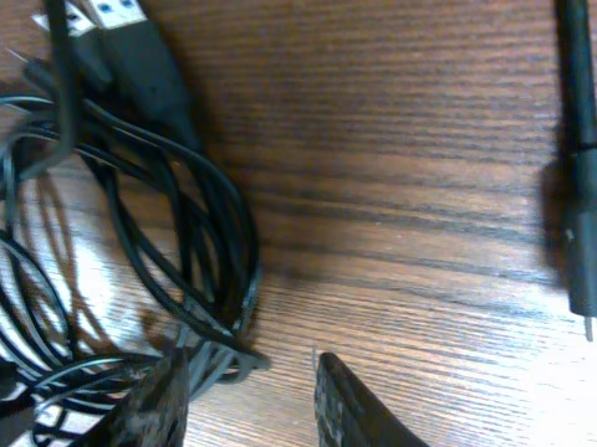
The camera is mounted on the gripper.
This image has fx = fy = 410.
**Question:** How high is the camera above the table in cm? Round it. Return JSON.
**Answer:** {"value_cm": 10}

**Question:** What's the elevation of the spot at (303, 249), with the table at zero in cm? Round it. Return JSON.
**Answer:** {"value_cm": 0}

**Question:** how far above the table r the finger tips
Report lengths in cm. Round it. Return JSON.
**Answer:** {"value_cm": 3}

